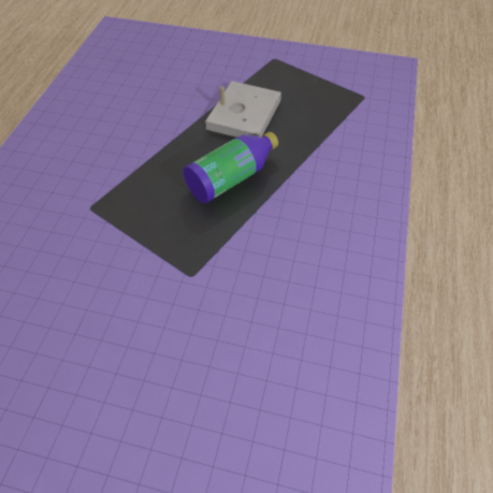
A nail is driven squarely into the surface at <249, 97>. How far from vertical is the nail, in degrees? 0 degrees
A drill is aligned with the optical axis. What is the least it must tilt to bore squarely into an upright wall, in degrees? 54 degrees
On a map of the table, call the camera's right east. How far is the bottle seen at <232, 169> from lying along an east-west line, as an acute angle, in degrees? 40 degrees
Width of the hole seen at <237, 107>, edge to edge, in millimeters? 33 mm
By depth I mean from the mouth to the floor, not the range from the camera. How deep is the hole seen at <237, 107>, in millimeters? 9 mm
